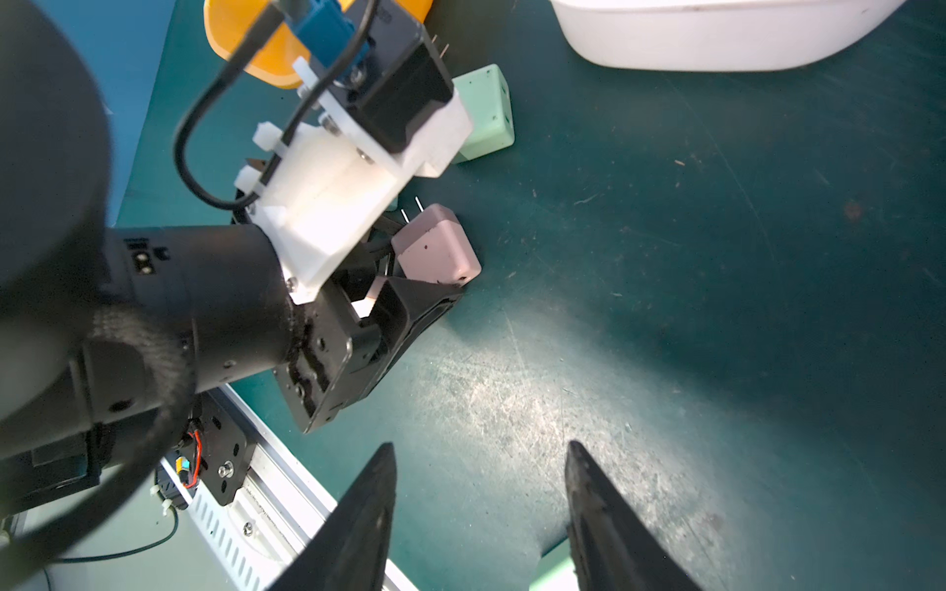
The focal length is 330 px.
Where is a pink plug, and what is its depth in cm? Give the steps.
Pixel: (437, 248)
Endpoints: (402, 270), (465, 234)
Span in the image = sqrt((465 - 402)^2 + (270 - 234)^2) = 73 px
True span: about 4.3 cm
Distance = focal length * true span / span in the image = 330 * 4.3 / 73 = 19.4 cm
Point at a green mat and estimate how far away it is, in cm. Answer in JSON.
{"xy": [717, 307], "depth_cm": 16.2}
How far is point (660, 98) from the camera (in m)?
0.179
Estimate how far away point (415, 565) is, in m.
0.219
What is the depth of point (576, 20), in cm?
14.9
